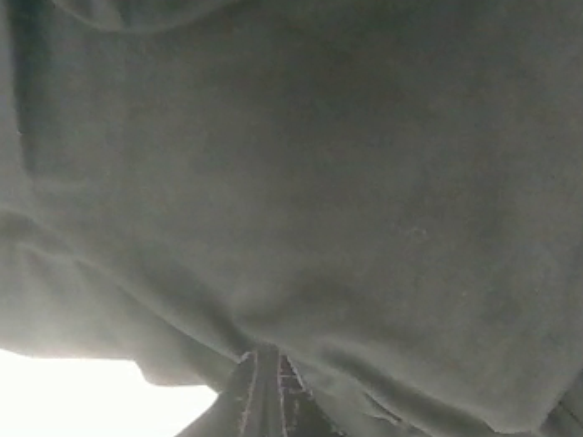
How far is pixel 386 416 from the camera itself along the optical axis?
19.7 cm

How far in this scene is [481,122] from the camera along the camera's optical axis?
12.6 cm

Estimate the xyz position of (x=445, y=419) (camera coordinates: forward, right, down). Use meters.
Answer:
(0.184, 0.044, 0.058)

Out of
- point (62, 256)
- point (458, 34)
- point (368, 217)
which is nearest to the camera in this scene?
point (458, 34)

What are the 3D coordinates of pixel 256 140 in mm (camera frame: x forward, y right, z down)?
(143, -8, -16)

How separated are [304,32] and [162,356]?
0.378 feet

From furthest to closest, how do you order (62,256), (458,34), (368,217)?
(62,256) → (368,217) → (458,34)

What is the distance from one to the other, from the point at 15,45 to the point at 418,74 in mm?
81

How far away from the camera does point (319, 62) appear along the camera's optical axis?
5.03 inches

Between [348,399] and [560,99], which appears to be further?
[348,399]

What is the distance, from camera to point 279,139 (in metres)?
0.141

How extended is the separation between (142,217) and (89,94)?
0.036 meters

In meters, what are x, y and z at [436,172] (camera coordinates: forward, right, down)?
(0.136, 0.029, -0.009)

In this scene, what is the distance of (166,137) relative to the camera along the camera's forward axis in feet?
0.488

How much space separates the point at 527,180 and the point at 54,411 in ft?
0.730

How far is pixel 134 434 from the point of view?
0.265 meters

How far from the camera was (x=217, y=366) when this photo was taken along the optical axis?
7.75 inches

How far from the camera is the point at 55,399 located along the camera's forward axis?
26.1 centimetres

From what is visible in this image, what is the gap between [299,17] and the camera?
0.403ft

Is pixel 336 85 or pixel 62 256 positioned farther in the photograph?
pixel 62 256

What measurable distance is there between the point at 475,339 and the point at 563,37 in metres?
0.073

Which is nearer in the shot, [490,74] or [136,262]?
[490,74]

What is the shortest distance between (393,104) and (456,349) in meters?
0.065
